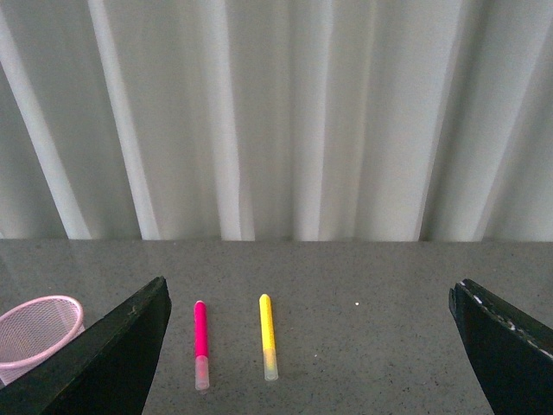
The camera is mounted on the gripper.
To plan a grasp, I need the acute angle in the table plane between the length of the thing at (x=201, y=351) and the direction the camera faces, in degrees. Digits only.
11
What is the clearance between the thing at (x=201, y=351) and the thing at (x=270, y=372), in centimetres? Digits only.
6.6
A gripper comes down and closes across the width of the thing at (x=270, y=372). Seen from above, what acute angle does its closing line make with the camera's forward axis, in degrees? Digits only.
85
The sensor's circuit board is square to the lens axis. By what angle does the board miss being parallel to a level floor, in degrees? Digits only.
63
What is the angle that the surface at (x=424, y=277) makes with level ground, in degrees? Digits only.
0
